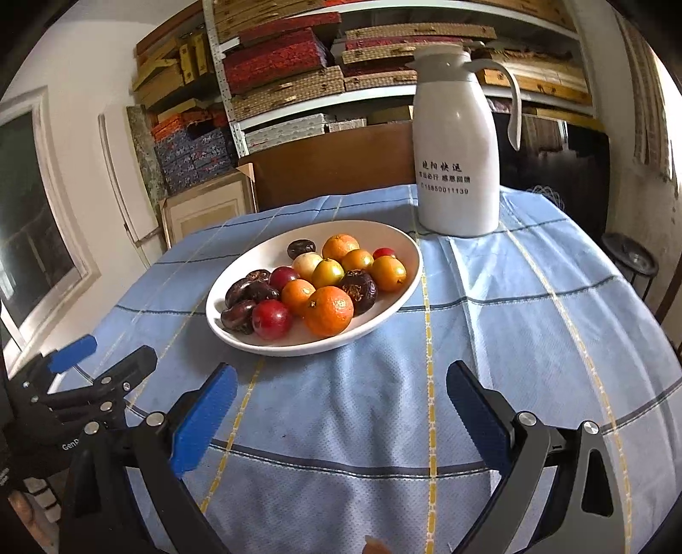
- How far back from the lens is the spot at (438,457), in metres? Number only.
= 0.141
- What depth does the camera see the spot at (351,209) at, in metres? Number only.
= 0.528
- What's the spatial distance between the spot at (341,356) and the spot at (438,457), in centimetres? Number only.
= 12.3
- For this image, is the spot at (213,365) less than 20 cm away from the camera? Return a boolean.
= false
